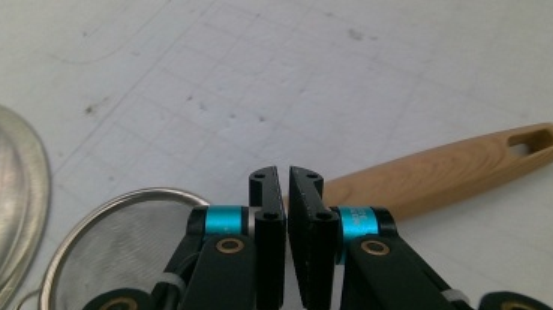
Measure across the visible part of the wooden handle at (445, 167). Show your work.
Actual span ≈ 2.2 cm
Endpoints: (439, 147), (456, 201)
Span in pixels = √((456 − 439)² + (201 − 147)²) = 57 px
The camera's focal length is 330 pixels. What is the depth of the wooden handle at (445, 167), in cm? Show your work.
Depth = focal length × actual span ÷ span in pixels = 330 × 2.2 ÷ 57 = 12.7 cm
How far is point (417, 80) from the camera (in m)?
0.159
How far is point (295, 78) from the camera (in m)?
0.165
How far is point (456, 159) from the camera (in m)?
0.124
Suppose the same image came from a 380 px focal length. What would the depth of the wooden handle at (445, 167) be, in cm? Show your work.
Depth = focal length × actual span ÷ span in pixels = 380 × 2.2 ÷ 57 = 14.7 cm
